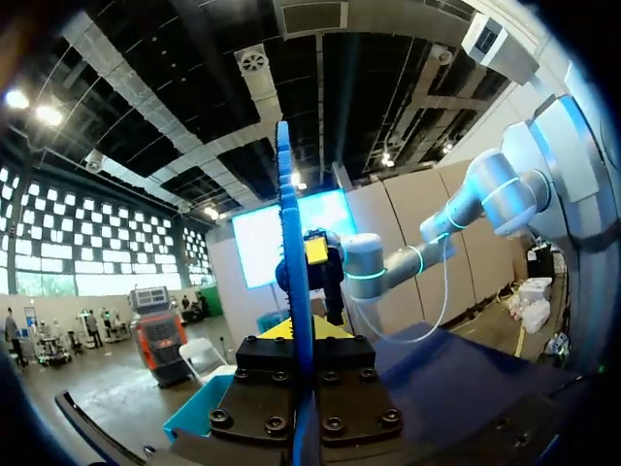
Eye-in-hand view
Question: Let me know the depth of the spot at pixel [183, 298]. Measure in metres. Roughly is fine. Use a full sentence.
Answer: The depth of the spot at pixel [183, 298] is 6.0m.

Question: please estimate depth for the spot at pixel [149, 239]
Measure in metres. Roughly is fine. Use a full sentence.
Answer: The depth of the spot at pixel [149, 239] is 6.1m.

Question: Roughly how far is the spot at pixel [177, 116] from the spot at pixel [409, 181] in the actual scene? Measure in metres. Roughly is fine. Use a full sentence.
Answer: Measured point to point, the spot at pixel [177, 116] and the spot at pixel [409, 181] are 5.0m apart.

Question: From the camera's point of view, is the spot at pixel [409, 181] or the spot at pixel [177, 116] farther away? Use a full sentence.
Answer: Of the spot at pixel [177, 116] and the spot at pixel [409, 181], the one with the larger depth is the spot at pixel [177, 116].

